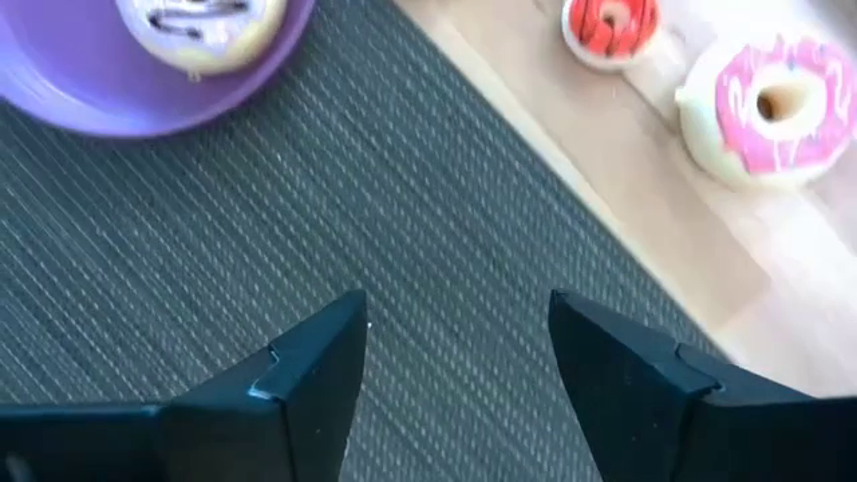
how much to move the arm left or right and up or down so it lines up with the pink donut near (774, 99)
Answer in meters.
0.171 m right; 0.045 m up.
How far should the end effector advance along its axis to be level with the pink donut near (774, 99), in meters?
0.142 m.
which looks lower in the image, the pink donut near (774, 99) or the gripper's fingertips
The gripper's fingertips.
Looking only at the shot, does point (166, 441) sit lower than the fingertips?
Yes.
